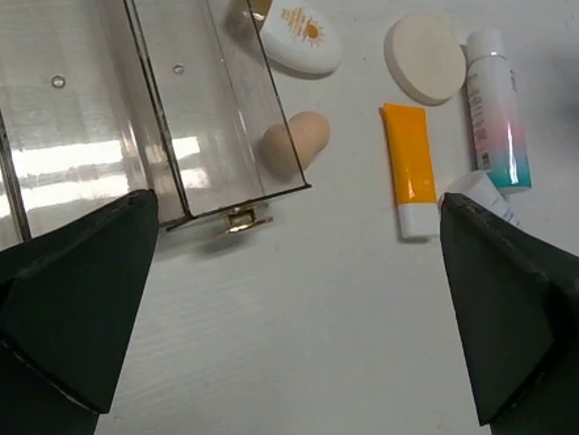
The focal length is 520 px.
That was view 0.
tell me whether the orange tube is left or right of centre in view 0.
Right.
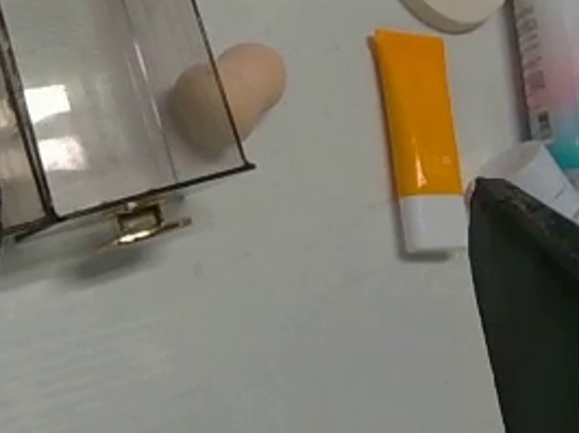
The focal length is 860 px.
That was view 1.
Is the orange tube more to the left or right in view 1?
Right.
